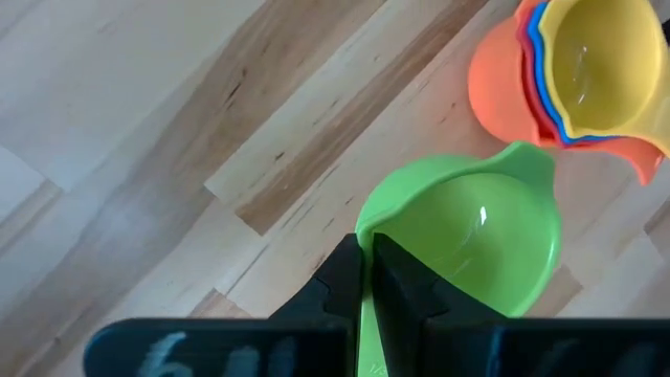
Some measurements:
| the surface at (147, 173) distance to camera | 18 cm |
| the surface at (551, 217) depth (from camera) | 11 cm |
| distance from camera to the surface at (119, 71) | 17 cm |
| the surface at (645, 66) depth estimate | 17 cm |
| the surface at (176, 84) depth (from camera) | 18 cm |
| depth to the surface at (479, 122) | 22 cm |
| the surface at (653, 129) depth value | 18 cm |
